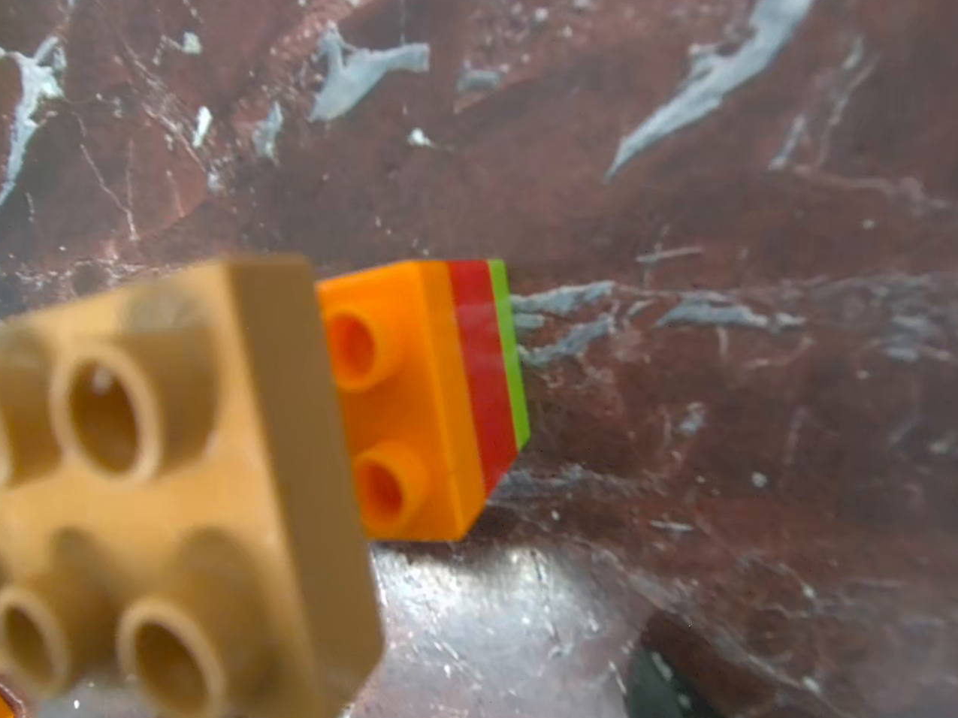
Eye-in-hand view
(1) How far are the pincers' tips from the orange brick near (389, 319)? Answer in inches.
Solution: I'd put it at 2.7 inches.
